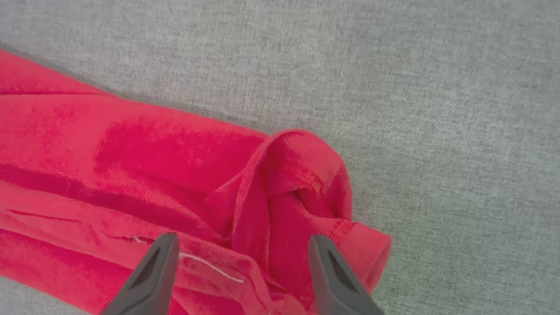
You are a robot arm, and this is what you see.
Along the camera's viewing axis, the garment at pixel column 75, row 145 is 14 cm out.
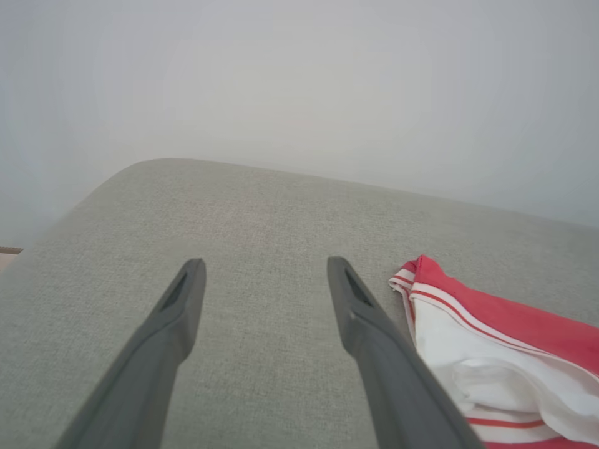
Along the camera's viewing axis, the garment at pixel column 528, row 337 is 26 cm out.
